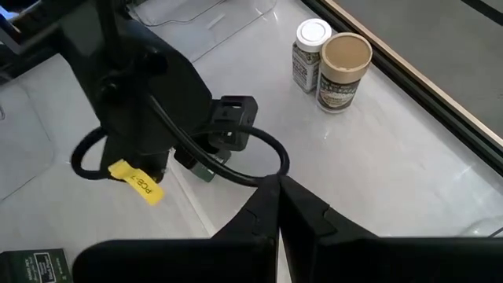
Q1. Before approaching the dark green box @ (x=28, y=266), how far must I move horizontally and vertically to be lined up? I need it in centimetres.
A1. 28.4 left; 19.3 down

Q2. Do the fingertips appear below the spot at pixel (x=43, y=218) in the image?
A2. no

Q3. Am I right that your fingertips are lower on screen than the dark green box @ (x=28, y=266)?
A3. no

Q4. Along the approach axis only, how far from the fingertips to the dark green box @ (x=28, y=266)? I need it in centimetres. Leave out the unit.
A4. 13.8

